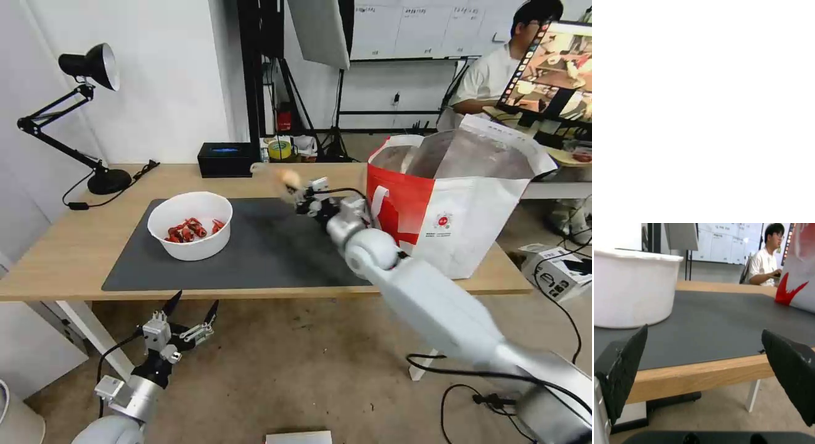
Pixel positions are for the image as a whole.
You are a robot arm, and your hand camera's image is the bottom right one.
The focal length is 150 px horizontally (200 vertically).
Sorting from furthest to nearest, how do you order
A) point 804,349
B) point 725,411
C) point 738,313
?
point 725,411, point 738,313, point 804,349

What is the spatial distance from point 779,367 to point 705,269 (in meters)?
3.194

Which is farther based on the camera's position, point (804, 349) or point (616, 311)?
point (616, 311)

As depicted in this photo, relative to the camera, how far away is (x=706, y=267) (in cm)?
312.9

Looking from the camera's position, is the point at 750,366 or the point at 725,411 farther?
the point at 725,411

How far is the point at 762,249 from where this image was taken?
221.2 cm

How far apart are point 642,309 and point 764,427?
126.4cm

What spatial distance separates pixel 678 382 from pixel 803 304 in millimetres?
489

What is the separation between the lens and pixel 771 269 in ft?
7.307

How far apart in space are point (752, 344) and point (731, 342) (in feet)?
0.133

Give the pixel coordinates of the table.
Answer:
[699,373]

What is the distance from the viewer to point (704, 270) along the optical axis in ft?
10.268

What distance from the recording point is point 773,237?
6.950 ft

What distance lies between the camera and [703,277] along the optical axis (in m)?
3.166

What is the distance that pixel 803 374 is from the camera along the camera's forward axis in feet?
0.288

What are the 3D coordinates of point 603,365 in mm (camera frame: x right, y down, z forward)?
(-56, 13, 77)

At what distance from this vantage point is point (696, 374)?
0.650ft

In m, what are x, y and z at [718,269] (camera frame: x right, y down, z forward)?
(0.300, -1.033, 3.260)
